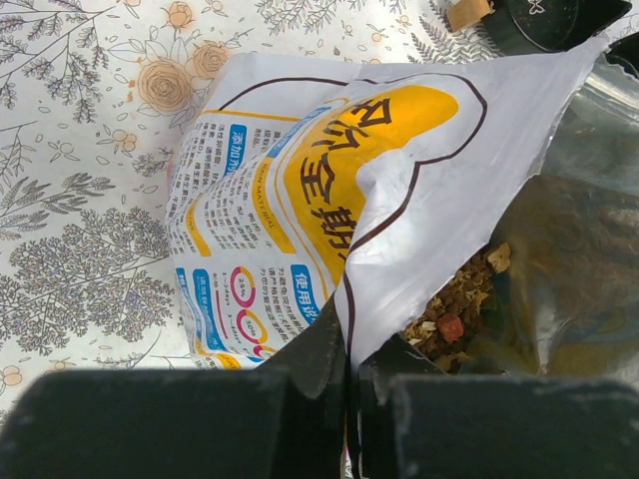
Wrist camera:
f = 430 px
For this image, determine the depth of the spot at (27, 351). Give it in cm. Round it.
34 centimeters
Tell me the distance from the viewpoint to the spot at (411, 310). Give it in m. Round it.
0.10 meters
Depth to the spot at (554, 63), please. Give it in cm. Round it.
12 centimeters
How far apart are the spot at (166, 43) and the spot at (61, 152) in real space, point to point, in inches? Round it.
4 inches
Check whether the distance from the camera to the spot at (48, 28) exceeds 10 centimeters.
yes
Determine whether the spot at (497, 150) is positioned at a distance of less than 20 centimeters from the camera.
yes
